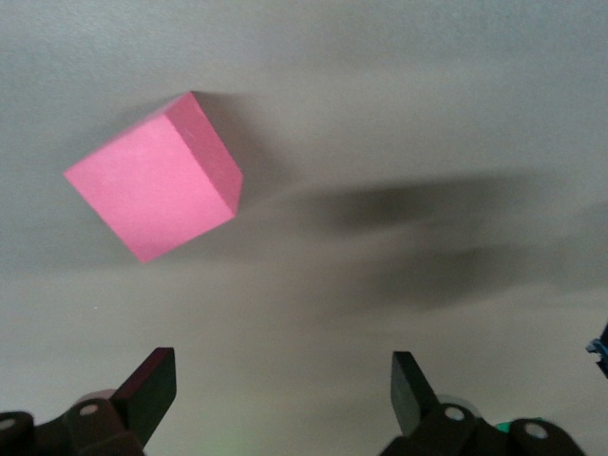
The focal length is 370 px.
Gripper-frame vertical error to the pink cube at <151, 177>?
8.7 cm up

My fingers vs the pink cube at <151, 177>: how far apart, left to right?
6.3 cm to the left

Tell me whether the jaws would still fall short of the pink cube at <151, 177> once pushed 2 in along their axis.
no

